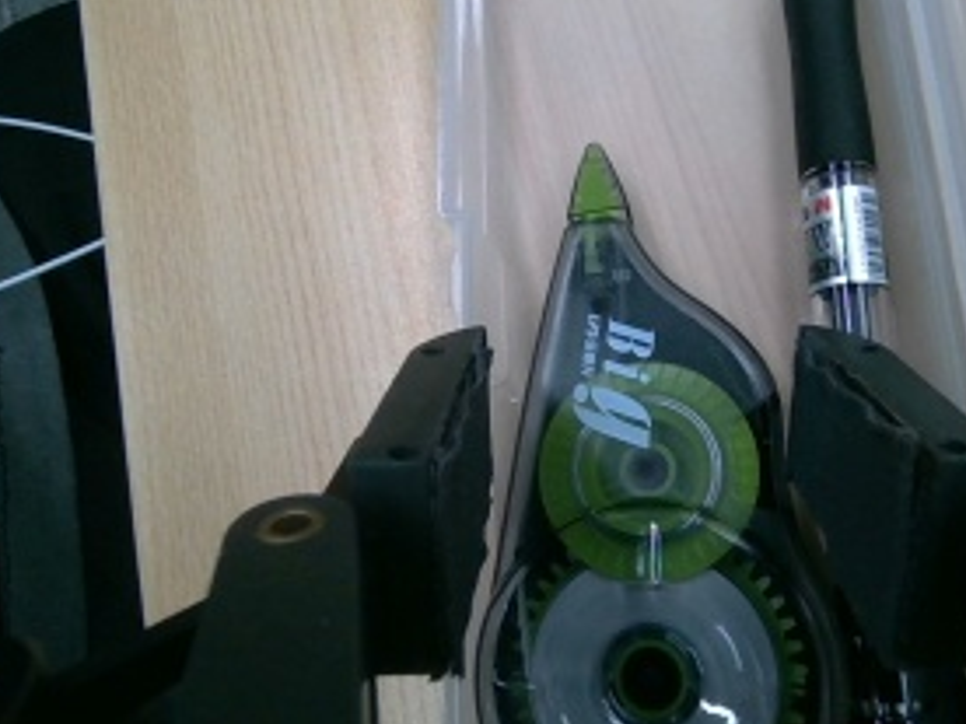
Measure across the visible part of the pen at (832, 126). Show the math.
Physical size ≈ 1.1 cm
Opposite edges: (797, 130), (870, 122)
Apparent size = √((870 − 797)² + (130 − 122)²) = 73 px
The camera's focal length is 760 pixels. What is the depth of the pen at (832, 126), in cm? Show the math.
Depth = focal length × physical size ÷ apparent size = 760 × 1.1 ÷ 73 = 11.5 cm
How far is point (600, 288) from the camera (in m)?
0.09
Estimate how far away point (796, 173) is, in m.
0.13
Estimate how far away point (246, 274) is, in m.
0.14
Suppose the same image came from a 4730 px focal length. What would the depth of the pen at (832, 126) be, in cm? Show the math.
Depth = focal length × physical size ÷ apparent size = 4730 × 1.1 ÷ 73 = 71.3 cm
